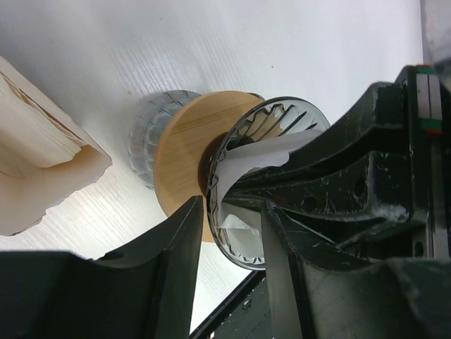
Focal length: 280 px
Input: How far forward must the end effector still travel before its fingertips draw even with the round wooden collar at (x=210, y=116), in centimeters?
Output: 7 centimeters
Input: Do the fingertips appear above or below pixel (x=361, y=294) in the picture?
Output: above
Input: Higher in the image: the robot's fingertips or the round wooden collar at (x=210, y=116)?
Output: the round wooden collar at (x=210, y=116)
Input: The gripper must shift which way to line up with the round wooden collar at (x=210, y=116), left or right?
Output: left
